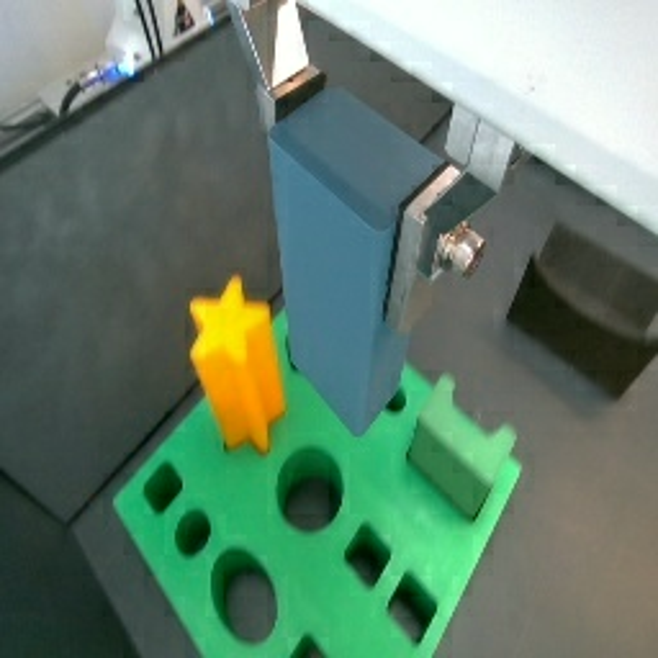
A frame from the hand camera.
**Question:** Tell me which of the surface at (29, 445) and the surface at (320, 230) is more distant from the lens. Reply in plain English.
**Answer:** Comparing the surface at (29, 445) with the surface at (320, 230), the object at greater depth is the surface at (29, 445).

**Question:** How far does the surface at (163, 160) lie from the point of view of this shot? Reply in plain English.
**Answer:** The range from the camera to the surface at (163, 160) is 39cm.

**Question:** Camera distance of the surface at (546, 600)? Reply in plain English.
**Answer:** Measured from the camera, the surface at (546, 600) is 32cm away.

